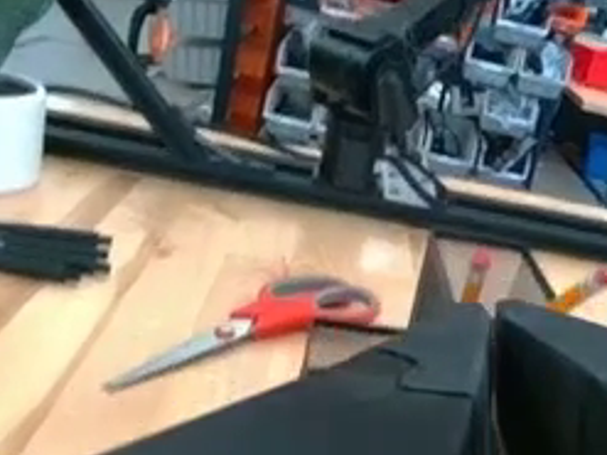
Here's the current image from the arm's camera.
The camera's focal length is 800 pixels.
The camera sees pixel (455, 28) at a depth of 730 mm.
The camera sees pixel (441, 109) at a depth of 2254 mm.
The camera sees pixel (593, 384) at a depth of 70 mm.
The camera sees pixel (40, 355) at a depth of 425 mm.
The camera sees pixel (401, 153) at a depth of 709 mm.
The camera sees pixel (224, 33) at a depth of 2475 mm.
